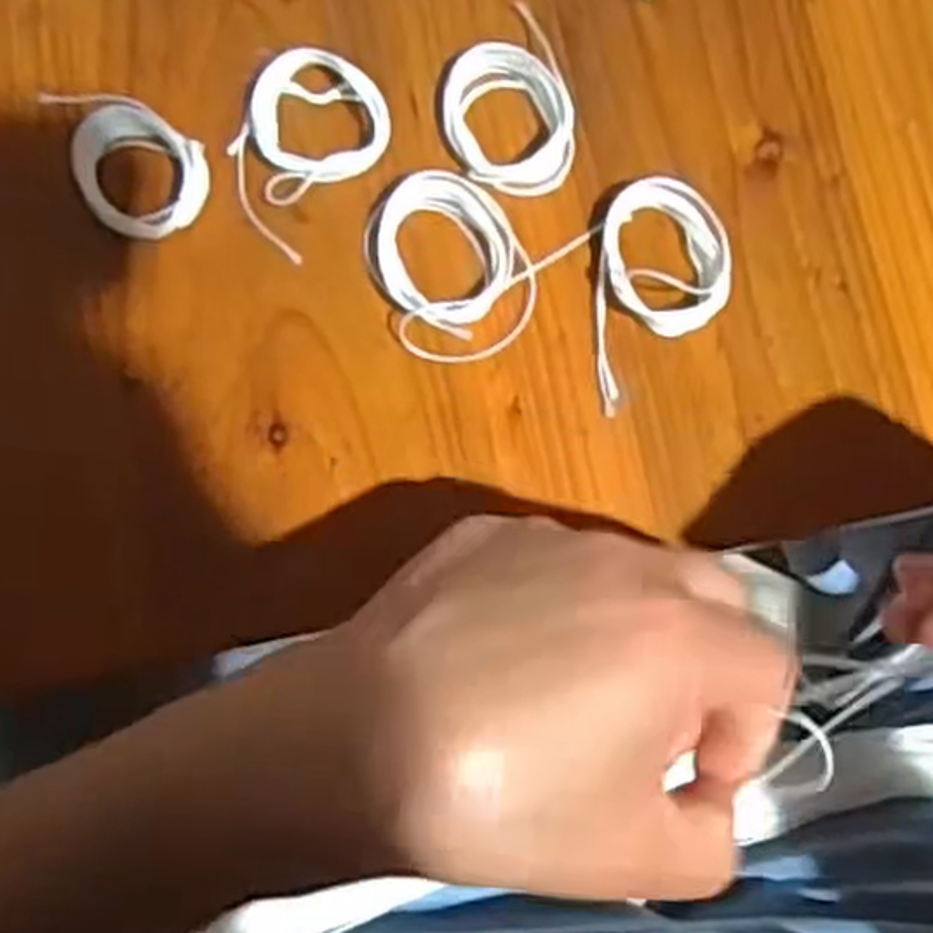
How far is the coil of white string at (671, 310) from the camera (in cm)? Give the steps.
Edges: (616, 189), (614, 413)
Actual size ≈ 6.3 cm
Size in the image = √((616 - 614)² + (413 - 189)²) = 224 px
Focal length ≈ 1240 px
Distance = focal length · actual size / size in the image = 1240 · 6.3 / 224 = 34.9 cm
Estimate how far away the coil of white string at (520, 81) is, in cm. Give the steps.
Edges: (507, 42), (507, 197)
Actual size ≈ 4.4 cm
Size in the image = 197 - 42 = 155 px
Distance = focal length · actual size / size in the image = 1240 · 4.4 / 155 = 35.2 cm
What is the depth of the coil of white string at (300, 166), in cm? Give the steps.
Edges: (367, 74), (249, 222)
Actual size ≈ 5.4 cm
Size in the image = √((367 - 249)² + (222 - 74)²) = 189 px
Distance = focal length · actual size / size in the image = 1240 · 5.4 / 189 = 35.4 cm
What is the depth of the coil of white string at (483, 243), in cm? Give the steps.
Edges: (447, 171), (448, 363)
Actual size ≈ 5.4 cm
Size in the image = √((448 - 447)² + (363 - 171)²) = 192 px
Distance = focal length · actual size / size in the image = 1240 · 5.4 / 192 = 34.9 cm
